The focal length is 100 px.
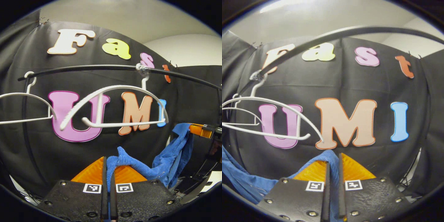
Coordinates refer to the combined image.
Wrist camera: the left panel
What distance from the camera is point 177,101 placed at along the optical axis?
102.8 centimetres

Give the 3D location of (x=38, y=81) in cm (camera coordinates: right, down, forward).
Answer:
(-36.7, -17.6, 38.4)

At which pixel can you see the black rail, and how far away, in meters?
(95, 67), 0.242 meters

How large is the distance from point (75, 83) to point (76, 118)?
0.212 metres

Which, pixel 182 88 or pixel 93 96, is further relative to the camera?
pixel 182 88

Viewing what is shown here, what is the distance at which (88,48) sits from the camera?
496 millimetres

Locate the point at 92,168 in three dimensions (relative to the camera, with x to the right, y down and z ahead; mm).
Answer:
(-23, 82, 103)

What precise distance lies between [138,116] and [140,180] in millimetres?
621

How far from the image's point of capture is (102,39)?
0.538 m

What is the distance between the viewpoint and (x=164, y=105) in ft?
2.873

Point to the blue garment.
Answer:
(166, 160)

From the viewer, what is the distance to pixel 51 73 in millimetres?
240

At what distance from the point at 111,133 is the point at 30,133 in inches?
18.44

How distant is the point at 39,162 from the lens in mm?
378

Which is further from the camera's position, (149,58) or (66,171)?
(149,58)

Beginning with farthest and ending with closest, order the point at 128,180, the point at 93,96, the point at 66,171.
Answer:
the point at 66,171, the point at 93,96, the point at 128,180

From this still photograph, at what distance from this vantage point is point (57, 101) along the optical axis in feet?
1.432

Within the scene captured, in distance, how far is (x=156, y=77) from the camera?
0.801 metres

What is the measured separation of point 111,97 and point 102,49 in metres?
0.387
